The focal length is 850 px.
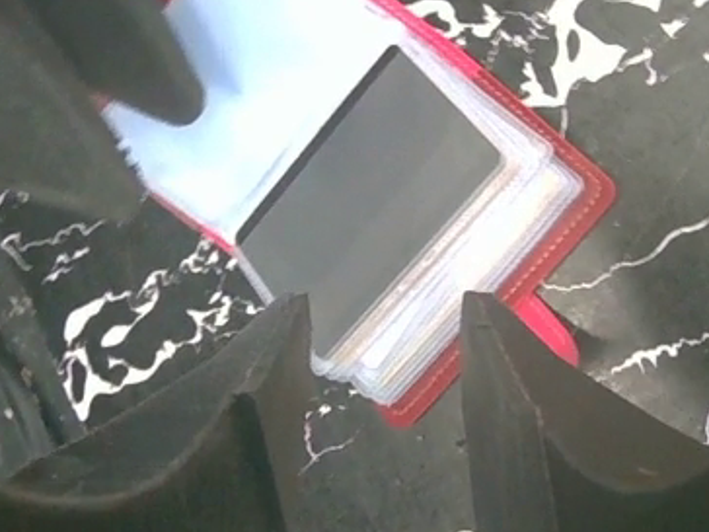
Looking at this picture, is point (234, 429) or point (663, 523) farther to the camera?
point (234, 429)

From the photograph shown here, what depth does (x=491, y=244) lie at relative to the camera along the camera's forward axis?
24.0 cm

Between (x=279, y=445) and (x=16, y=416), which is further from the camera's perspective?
(x=16, y=416)

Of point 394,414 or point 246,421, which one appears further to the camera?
point 394,414

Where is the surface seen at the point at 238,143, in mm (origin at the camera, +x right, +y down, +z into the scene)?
(-37, -40, 274)

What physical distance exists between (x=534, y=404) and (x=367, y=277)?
168mm

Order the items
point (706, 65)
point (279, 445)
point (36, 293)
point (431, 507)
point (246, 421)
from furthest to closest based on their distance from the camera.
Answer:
point (36, 293) > point (431, 507) > point (706, 65) > point (279, 445) > point (246, 421)

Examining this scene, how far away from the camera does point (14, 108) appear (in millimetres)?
190

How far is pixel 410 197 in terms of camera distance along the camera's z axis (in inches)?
9.82

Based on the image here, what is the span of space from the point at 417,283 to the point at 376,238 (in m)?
0.019

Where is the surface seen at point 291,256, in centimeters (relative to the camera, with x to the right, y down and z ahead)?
(-2.0, -0.4, 27.1)

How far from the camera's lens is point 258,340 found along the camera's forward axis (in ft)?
0.391

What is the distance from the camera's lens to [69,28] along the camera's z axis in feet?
0.734

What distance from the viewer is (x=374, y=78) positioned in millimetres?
253

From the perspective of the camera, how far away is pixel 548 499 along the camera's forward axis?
0.265ft

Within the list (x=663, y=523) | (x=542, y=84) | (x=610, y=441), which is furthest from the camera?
(x=542, y=84)

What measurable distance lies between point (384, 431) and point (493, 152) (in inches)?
4.05

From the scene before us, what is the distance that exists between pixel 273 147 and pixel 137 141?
4.7cm

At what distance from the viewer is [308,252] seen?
0.878 feet

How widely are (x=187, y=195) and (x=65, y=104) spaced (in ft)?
0.321

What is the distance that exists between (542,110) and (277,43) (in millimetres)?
85

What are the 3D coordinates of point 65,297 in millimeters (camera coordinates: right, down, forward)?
(-117, 12, 349)

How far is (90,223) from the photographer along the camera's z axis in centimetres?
34.1
